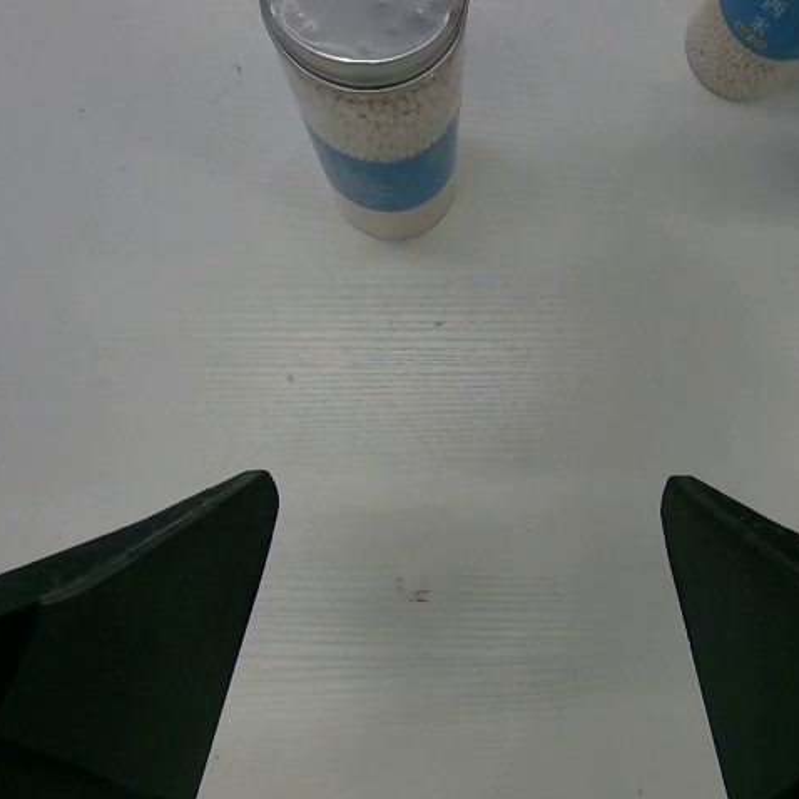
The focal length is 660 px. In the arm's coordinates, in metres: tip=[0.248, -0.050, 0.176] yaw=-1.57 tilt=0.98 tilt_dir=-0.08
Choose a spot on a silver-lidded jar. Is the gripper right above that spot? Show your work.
Silver-lidded jar: pixel (371, 66)
Where the gripper would land: (441, 478)
Error right in the picture ≈ -0.024 m
Error up in the picture ≈ 0.109 m
Picture right, in the arm's axes = (cos(yaw), sin(yaw)) = (cos(-1.57), sin(-1.57)) = (0.001, -1.000)
Picture up, in the arm's axes = (-sin(yaw), cos(yaw)) = (1.000, 0.001)
Move = error right * picture right + error up * picture up = -0.024 * (0.001, -1.000) + 0.109 * (1.000, 0.001) = (0.109, 0.024) m
New position = tip + move = (0.248, -0.050) + (0.109, 0.024) = (0.357, -0.026) m
Length of the move = sqrt(0.109^2 + 0.024^2) = 0.112 m
Lined up (within 0.02 m)? 0.112 >= 0.02, so no
